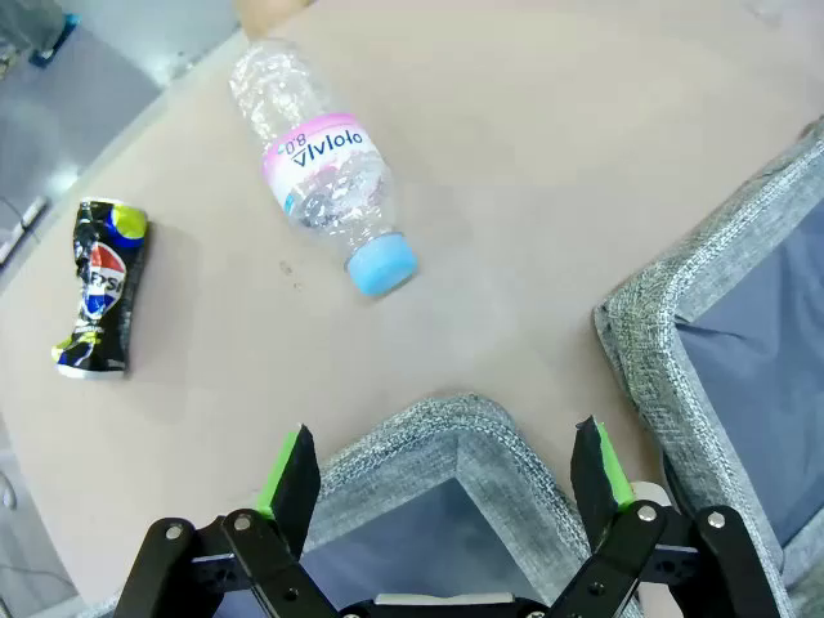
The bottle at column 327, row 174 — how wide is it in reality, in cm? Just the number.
5.5
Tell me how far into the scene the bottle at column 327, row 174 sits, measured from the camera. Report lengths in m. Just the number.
0.212
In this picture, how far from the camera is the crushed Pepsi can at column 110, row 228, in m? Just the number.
0.241
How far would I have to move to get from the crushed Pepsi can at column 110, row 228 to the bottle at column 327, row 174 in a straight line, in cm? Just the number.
15.0
